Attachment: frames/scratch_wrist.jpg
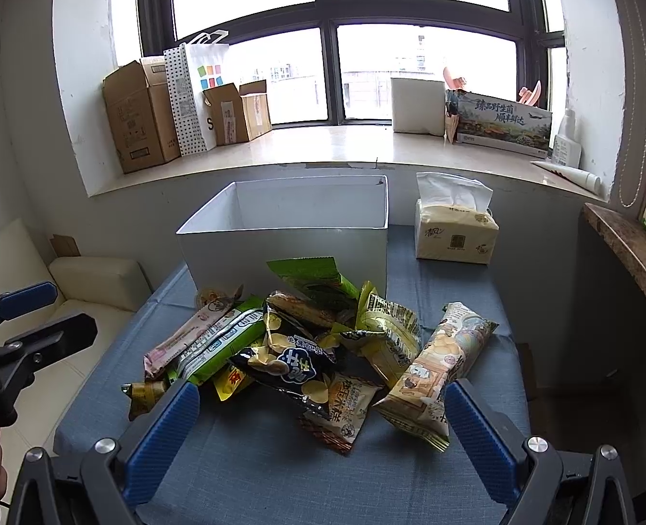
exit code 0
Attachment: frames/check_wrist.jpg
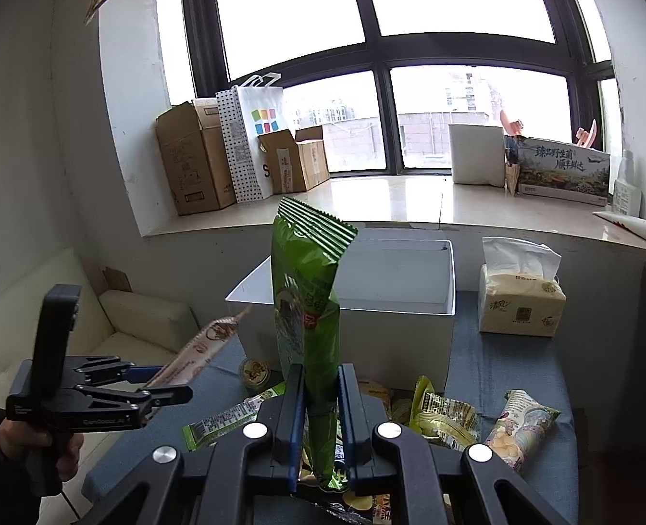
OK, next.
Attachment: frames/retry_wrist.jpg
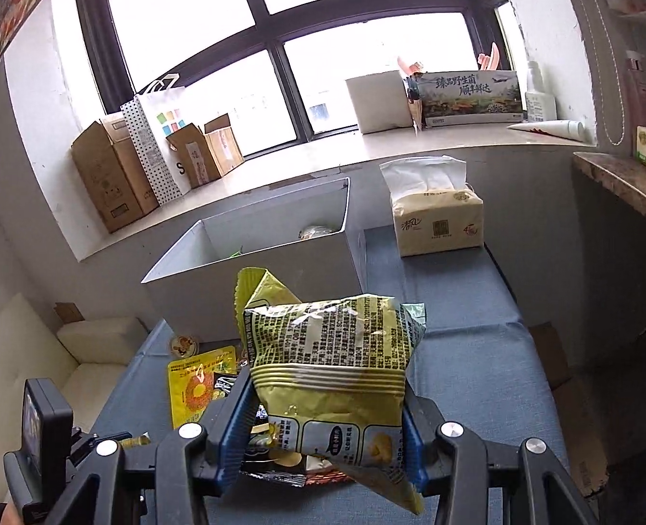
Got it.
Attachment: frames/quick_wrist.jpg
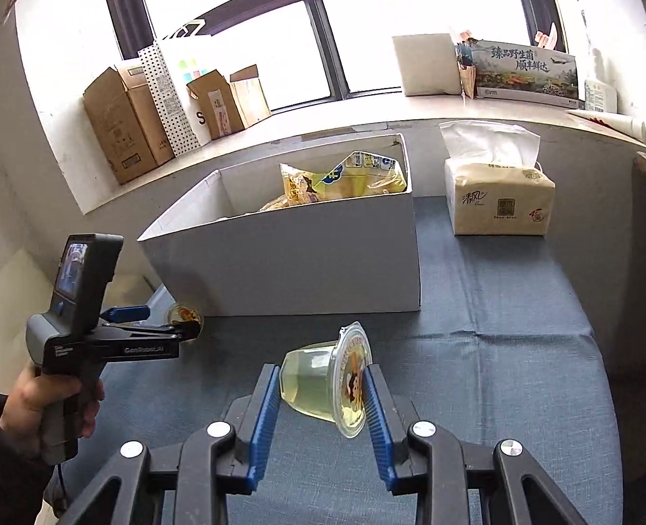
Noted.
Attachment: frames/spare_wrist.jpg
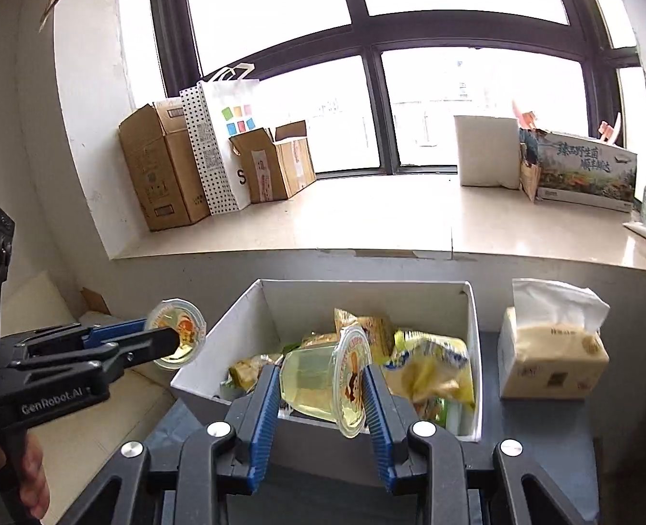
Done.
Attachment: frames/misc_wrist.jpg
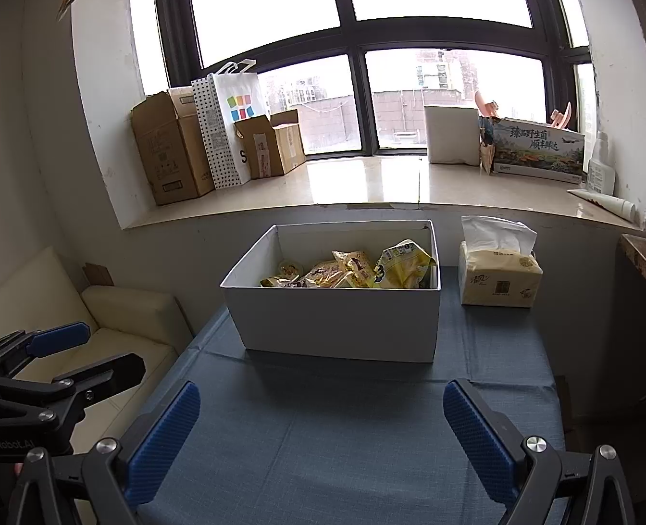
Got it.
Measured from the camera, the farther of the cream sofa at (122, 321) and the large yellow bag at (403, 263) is the cream sofa.
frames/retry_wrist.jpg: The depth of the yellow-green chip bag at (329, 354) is nine centimetres.
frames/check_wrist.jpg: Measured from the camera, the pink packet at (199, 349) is twenty-six centimetres away.
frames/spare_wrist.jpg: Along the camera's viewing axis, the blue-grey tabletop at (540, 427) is twenty-three centimetres out.
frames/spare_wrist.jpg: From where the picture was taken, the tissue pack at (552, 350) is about twenty-four centimetres away.
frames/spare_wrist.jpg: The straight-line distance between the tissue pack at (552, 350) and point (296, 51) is one hundred one centimetres.
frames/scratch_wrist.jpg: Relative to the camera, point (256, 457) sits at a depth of twenty-three centimetres.
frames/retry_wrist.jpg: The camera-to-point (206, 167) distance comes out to eighty-eight centimetres.
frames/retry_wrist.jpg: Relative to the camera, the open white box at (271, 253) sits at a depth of thirty-one centimetres.
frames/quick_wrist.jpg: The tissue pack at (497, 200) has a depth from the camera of thirty centimetres.
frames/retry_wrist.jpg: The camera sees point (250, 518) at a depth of seventeen centimetres.
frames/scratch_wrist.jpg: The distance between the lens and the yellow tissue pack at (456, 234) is forty-four centimetres.
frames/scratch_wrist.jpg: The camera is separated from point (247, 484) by twenty-one centimetres.
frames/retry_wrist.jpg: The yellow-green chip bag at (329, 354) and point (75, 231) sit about one hundred ten centimetres from each other.
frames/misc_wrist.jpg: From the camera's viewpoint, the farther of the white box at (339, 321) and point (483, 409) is the white box at (339, 321).
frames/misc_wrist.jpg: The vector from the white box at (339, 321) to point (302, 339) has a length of seven centimetres.
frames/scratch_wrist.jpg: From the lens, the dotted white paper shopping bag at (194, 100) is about seventy-eight centimetres away.
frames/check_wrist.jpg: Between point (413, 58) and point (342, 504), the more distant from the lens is point (413, 58).
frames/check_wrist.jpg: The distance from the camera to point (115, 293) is one hundred ten centimetres.
